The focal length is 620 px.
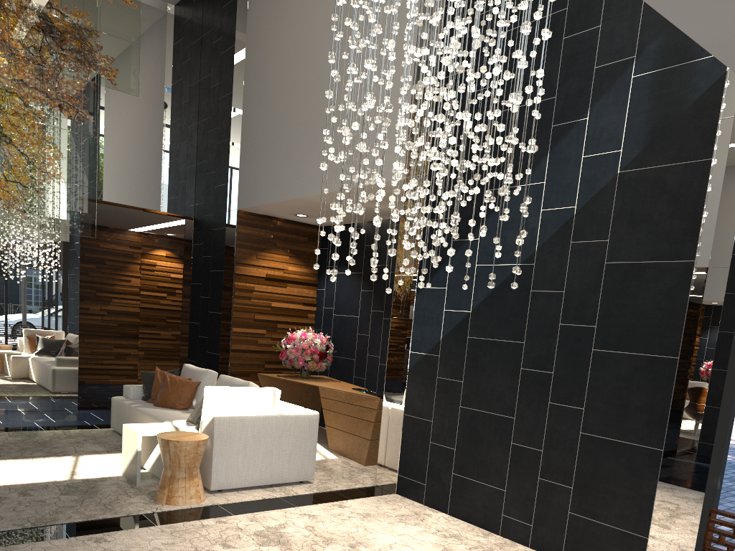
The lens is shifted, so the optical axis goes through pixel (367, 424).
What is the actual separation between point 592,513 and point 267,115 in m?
5.88

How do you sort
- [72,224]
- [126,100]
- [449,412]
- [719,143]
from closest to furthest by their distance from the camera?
[719,143] → [449,412] → [72,224] → [126,100]

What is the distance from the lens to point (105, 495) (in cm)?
485

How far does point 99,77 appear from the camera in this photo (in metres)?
7.06

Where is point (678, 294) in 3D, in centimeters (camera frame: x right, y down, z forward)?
(183, -76, 363)

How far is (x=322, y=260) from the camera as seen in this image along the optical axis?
28.5ft

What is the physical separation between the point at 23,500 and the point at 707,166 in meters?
5.00

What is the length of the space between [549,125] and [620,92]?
0.52 metres

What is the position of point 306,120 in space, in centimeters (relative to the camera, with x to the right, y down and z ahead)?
(-65, -324, 660)

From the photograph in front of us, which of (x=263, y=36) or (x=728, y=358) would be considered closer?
(x=728, y=358)

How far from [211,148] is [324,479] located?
17.2 ft

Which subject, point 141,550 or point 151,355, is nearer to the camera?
point 141,550

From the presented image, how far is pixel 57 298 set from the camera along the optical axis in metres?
8.02

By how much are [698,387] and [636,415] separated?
41 centimetres

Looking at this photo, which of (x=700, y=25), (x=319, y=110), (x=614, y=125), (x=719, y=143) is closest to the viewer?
(x=700, y=25)

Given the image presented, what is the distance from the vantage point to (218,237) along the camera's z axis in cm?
834

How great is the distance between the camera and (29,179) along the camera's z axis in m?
6.82

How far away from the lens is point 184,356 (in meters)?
9.36

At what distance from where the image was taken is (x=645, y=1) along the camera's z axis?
2328mm

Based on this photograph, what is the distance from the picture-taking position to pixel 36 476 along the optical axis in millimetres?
5185

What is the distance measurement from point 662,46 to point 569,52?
0.67 metres

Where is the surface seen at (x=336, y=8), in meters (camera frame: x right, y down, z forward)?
(-0.30, -4.12, 6.13)

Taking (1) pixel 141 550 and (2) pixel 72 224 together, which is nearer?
(1) pixel 141 550
